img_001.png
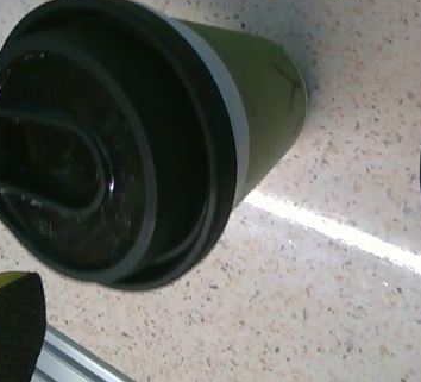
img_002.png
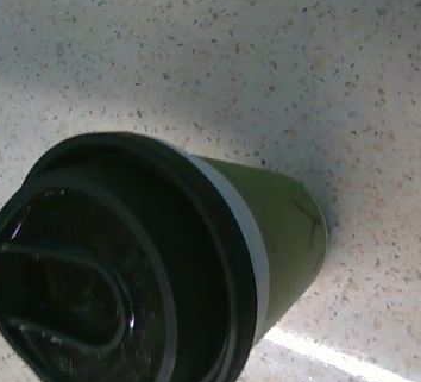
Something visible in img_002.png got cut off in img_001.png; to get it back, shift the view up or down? Up
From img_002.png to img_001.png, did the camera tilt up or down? Down
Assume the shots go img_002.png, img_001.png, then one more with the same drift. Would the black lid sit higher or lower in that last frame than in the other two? Higher
